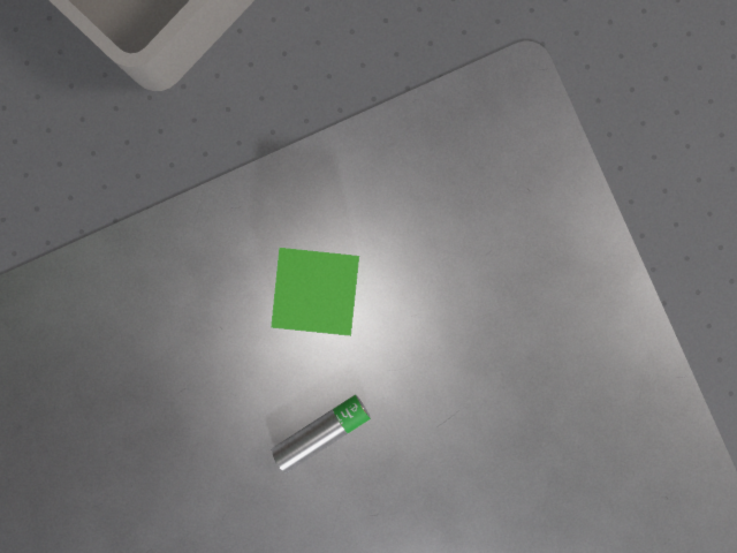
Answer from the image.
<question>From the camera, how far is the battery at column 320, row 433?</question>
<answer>About 13.3 in</answer>
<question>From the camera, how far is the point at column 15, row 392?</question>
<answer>About 13.7 in</answer>
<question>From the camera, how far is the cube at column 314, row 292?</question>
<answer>About 12.4 in</answer>
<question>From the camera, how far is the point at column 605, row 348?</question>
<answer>About 14.0 in</answer>
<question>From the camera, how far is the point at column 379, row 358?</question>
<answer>About 13.9 in</answer>
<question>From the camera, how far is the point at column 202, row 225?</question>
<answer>About 13.8 in</answer>
